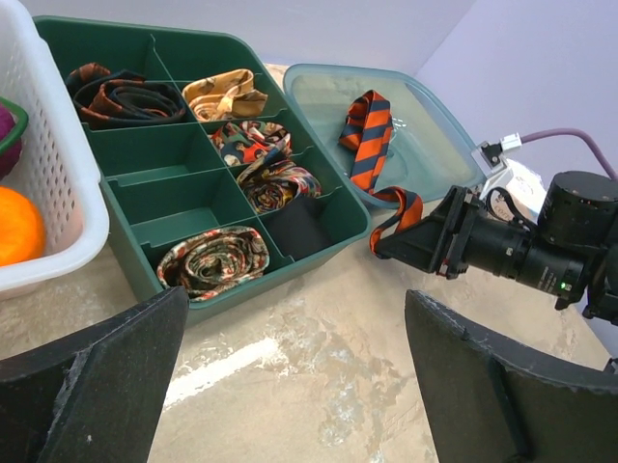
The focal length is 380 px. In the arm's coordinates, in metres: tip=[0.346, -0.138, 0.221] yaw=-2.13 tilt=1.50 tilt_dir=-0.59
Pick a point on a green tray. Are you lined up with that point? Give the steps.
Green tray: at (170, 188)
Going straight down, the gripper lands at: (184, 409)
Offset right in the picture: about -0.057 m
Offset up in the picture: about 0.176 m
Picture right, in the arm's axes = (cos(yaw), sin(yaw)) = (cos(-2.13), sin(-2.13)) = (-0.531, -0.848)
Picture up, in the arm's axes = (-sin(yaw), cos(yaw)) = (0.848, -0.531)
Move = offset right * picture right + offset up * picture up = -0.057 * (-0.531, -0.848) + 0.176 * (0.848, -0.531) = (0.180, -0.045) m
New position = tip + move = (0.346, -0.138) + (0.180, -0.045) = (0.526, -0.183) m
Length of the move = sqrt(0.180^2 + (-0.045)^2) = 0.186 m
Lined up (within 0.02 m)? 0.186 >= 0.02, so no
